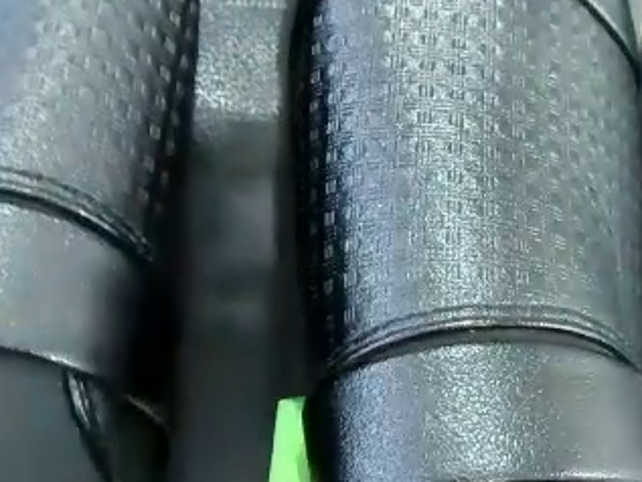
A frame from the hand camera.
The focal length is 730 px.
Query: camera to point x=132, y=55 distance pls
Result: About 0.13 m.
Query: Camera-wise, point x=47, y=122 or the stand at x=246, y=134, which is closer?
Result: Pretty sure it's point x=47, y=122.
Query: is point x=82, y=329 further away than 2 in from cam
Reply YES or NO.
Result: YES.
